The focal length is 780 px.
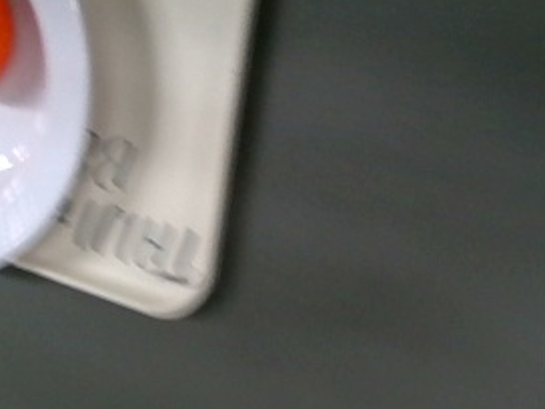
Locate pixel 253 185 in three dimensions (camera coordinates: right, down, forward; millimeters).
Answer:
(-9, -9, 395)

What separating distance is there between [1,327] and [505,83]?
13.32 inches

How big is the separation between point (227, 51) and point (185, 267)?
0.378ft

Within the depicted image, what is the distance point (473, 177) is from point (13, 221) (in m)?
0.252

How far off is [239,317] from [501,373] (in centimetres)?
13.8

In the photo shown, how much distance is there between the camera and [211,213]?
1.325 feet

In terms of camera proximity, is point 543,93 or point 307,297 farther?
point 307,297

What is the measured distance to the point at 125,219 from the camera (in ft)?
1.410

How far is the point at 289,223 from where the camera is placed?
390mm

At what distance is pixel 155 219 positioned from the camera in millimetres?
421

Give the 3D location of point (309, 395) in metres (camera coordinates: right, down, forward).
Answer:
(0.019, 0.099, 0.398)

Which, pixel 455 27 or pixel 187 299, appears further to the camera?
pixel 187 299

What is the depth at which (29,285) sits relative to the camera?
1.555 feet

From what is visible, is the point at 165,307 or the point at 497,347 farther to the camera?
the point at 165,307

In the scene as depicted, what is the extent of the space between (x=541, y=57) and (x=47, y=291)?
0.309 m

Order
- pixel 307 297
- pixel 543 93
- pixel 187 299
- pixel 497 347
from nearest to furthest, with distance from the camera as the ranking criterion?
pixel 543 93
pixel 497 347
pixel 307 297
pixel 187 299

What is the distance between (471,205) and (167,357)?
193 mm

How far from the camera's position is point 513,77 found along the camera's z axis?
0.332 meters

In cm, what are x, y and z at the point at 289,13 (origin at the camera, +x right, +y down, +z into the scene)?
(0.9, -9.1, 37.4)

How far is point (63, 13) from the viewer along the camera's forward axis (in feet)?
1.283

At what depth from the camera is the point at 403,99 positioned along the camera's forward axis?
35.5cm

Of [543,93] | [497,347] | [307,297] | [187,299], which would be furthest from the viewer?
[187,299]

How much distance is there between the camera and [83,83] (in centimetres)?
39.7
